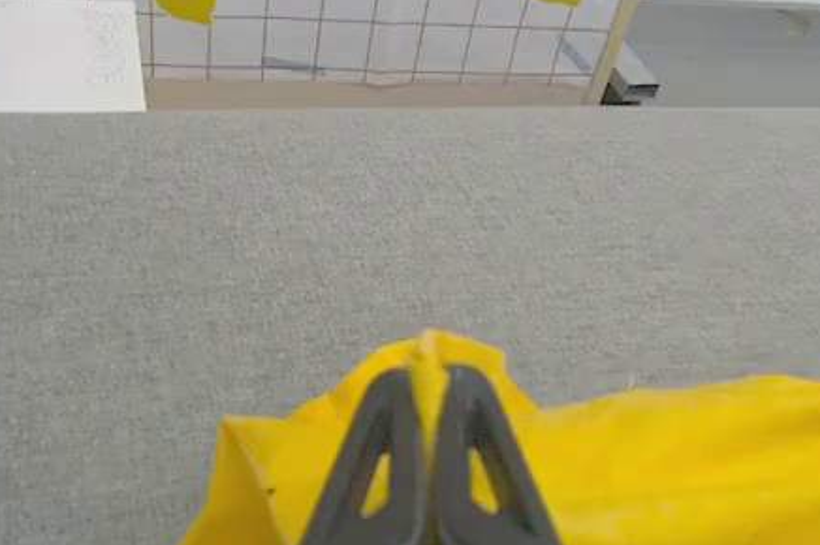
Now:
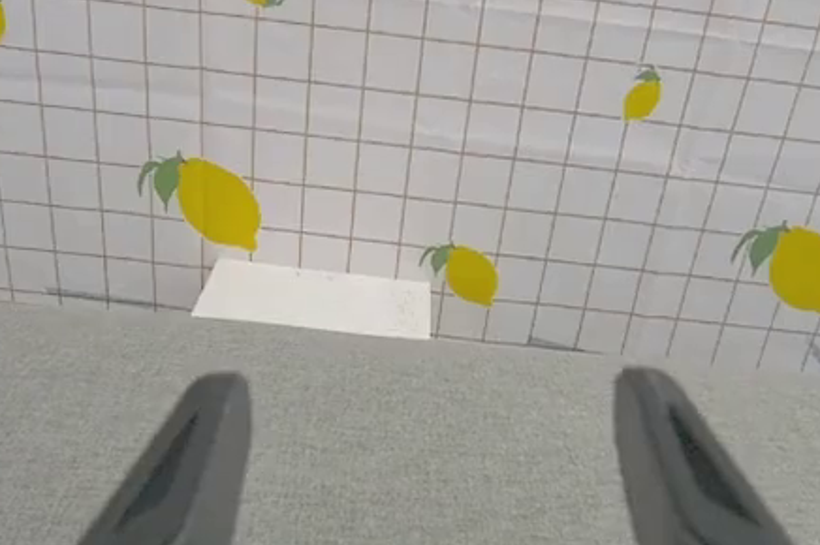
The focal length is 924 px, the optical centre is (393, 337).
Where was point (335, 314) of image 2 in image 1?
[18, 55]
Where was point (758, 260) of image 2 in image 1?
out of view
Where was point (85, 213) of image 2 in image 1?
out of view
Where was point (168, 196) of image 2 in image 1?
out of view
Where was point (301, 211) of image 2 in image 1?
out of view
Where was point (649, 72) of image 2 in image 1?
out of view
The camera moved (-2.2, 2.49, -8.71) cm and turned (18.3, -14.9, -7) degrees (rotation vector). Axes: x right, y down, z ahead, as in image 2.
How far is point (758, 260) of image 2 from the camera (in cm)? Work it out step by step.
In image 1: out of view, so can't triangulate
Depth by eye: about 92.6 cm
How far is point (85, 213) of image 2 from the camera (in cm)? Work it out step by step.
In image 1: out of view, so can't triangulate
Depth by eye: about 92.3 cm
